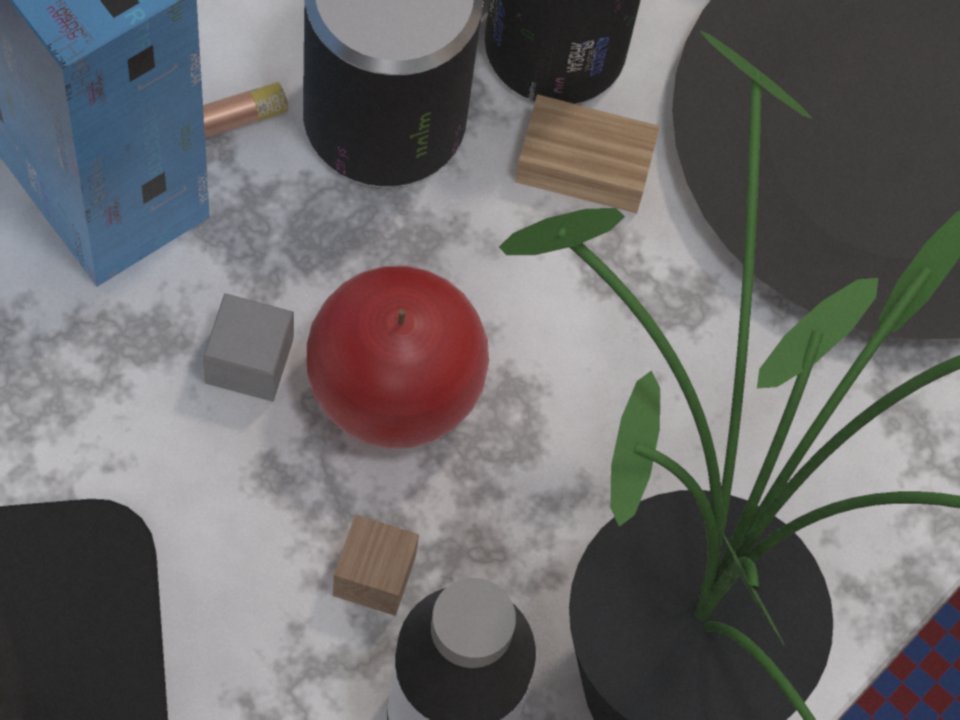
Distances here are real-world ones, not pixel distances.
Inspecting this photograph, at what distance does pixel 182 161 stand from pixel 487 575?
0.21 m

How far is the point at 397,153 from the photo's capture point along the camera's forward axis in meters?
1.11

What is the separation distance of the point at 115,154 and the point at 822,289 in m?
0.32

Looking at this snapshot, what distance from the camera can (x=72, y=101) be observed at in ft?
3.15

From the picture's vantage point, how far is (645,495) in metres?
1.09

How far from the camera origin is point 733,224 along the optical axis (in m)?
1.13

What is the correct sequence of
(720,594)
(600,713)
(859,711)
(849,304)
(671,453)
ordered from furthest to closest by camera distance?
(859,711) → (671,453) → (600,713) → (720,594) → (849,304)

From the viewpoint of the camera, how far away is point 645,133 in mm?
1135

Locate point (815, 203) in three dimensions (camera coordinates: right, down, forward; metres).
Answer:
(0.151, -0.070, 1.147)

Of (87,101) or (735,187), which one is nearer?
(87,101)

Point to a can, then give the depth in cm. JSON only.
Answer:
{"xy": [388, 85], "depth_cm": 105.0}

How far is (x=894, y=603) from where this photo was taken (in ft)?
3.54

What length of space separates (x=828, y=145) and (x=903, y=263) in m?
0.07

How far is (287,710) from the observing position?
3.421 feet

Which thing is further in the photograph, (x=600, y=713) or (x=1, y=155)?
(x=1, y=155)

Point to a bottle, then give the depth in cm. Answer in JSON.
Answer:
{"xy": [462, 656], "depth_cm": 91.2}

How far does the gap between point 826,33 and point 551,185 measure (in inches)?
6.07

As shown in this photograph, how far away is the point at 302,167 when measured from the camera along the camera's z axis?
114.1 centimetres

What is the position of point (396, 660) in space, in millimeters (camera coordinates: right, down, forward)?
(-31, 113, 957)
